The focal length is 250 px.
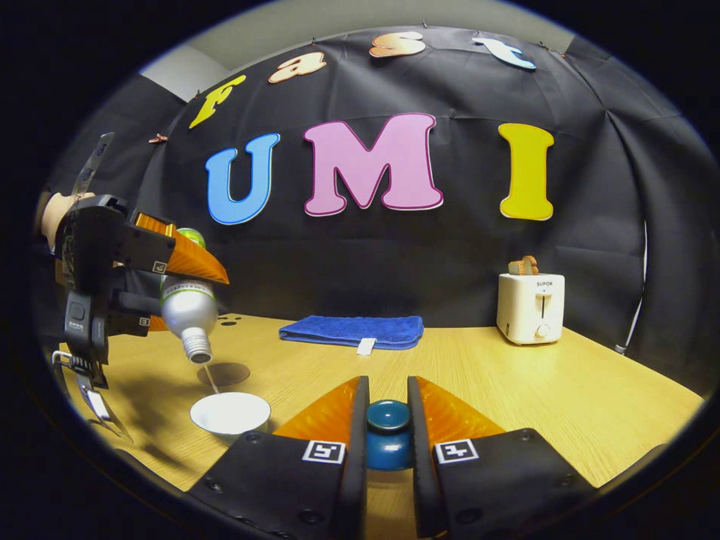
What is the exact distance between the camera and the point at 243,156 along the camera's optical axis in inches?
29.16

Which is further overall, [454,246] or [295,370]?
[454,246]

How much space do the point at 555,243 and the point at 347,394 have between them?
0.679 m

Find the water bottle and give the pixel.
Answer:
(189, 311)

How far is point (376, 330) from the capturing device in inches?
23.58

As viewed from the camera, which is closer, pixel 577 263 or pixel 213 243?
pixel 577 263

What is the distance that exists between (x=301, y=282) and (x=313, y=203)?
0.285 meters

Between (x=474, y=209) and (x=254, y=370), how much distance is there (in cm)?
65.8

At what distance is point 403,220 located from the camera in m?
0.633

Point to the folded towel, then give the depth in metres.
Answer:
[352, 331], 0.600 metres

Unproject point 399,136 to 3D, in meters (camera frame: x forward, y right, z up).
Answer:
(0.570, 0.098, 0.426)

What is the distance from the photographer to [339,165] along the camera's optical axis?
2.117ft

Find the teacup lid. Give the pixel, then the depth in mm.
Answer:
(387,435), 87 mm

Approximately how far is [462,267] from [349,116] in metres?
0.623

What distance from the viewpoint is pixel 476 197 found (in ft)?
1.802

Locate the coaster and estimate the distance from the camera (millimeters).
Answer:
(224, 373), 356 millimeters

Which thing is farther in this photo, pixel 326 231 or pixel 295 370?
pixel 326 231

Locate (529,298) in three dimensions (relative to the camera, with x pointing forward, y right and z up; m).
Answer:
(0.393, 0.338, -0.065)

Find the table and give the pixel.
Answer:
(580, 397)

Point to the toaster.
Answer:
(530, 306)

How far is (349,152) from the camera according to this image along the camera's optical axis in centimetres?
62.7

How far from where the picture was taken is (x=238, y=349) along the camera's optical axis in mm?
504

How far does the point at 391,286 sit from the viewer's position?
685 millimetres
